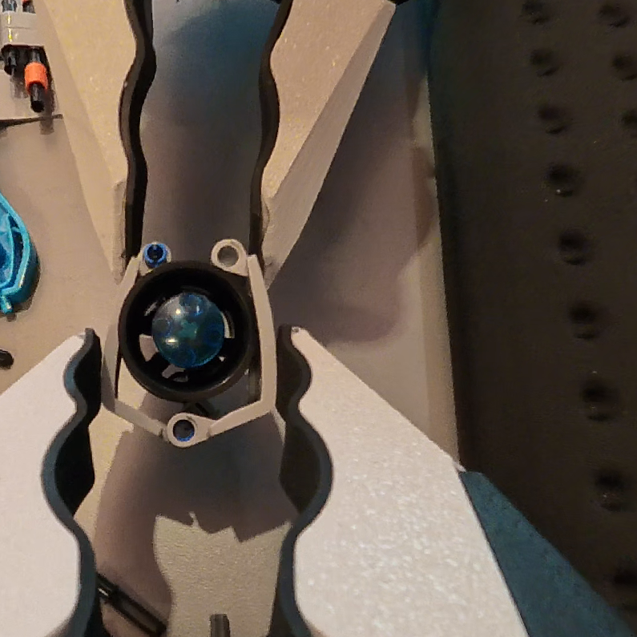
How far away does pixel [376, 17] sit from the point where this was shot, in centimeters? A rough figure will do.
14 cm.
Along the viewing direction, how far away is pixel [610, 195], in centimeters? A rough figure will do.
20 cm.
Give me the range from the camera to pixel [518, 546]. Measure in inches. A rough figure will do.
3 in.
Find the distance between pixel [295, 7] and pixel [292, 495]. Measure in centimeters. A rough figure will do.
10 cm.
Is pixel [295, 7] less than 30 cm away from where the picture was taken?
Yes.
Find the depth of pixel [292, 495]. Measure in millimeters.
108 mm.
